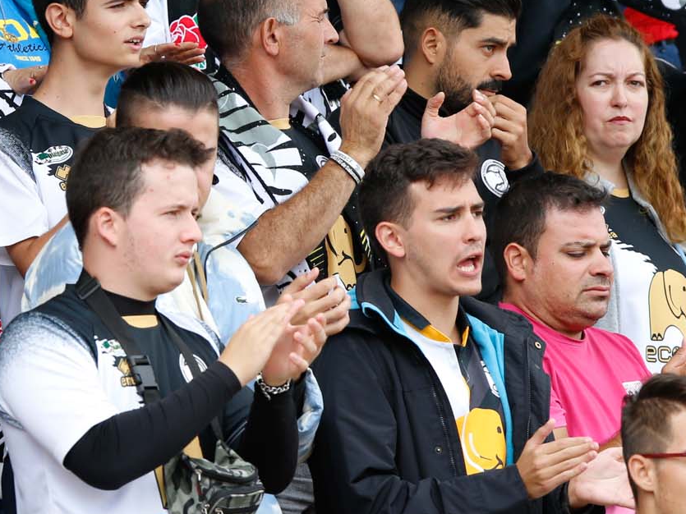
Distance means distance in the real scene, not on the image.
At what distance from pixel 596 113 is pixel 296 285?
2811 millimetres

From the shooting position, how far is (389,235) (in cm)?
919

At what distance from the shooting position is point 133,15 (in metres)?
9.89

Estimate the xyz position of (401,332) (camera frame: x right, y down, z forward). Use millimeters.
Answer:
(119, 154, 8984)

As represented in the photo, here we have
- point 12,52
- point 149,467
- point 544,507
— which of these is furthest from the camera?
point 12,52

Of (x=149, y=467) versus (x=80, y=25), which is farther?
(x=80, y=25)

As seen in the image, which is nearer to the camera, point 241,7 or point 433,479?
point 433,479

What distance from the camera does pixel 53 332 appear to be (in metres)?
7.84

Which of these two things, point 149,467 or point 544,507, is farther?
point 544,507

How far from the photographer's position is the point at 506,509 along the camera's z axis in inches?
334

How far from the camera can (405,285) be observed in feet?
30.1

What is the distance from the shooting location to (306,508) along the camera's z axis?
9289 millimetres

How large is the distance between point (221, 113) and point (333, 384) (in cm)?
142

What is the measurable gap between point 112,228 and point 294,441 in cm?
57

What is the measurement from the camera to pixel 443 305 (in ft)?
30.0

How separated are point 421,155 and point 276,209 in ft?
1.15

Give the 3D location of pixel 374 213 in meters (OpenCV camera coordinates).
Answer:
(0.07, -0.09, 9.30)

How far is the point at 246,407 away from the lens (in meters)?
8.42

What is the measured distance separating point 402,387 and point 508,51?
3.42 m

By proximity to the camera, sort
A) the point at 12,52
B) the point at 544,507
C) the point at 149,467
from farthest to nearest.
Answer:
the point at 12,52, the point at 544,507, the point at 149,467

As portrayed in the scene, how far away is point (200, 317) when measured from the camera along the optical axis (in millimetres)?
8614

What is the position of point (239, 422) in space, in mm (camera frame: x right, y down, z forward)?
(-198, 317, 8424)

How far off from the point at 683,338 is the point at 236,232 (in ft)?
4.96
